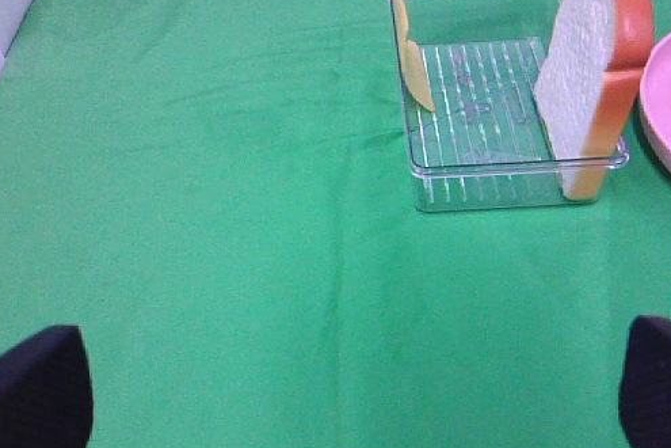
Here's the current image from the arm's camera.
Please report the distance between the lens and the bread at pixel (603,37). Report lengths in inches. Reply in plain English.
Relative to the camera, the bread at pixel (603,37) sits at a depth of 14.4 inches.
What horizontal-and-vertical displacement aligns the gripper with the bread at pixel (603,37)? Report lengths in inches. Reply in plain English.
To center the bread at pixel (603,37) on the tool axis, the gripper moves 5.5 inches to the right and 0.8 inches up.
